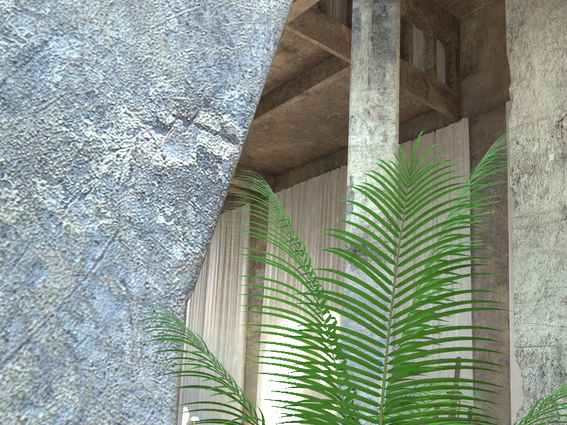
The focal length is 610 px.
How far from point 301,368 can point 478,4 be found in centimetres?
1663

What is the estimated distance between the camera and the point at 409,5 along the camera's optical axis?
15.0m

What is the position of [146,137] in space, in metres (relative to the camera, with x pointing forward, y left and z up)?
(1.38, 0.30, 0.16)

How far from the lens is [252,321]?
20103mm

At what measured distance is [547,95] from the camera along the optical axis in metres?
3.98

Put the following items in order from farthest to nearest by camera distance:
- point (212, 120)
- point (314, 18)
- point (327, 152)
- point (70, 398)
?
point (327, 152), point (314, 18), point (212, 120), point (70, 398)

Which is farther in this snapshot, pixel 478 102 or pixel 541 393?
pixel 478 102

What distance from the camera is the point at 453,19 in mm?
16157

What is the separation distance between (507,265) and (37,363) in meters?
13.4

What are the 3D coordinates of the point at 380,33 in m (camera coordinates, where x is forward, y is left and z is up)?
(4.39, -0.66, 1.21)

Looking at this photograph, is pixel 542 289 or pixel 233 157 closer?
pixel 233 157

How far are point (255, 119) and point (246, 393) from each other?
890 centimetres

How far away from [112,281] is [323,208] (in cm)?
1723

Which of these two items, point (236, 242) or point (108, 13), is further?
point (236, 242)

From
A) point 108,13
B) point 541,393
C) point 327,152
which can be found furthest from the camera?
point 327,152

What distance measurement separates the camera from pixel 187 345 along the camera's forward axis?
892 inches

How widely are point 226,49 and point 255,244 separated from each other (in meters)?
19.5

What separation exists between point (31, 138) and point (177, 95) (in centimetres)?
37

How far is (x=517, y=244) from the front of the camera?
12.6 feet

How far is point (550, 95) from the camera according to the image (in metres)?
3.96

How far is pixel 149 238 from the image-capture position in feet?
4.33

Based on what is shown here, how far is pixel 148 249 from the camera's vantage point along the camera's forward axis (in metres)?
1.31

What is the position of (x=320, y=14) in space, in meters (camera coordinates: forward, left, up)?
(12.90, -0.73, 3.95)
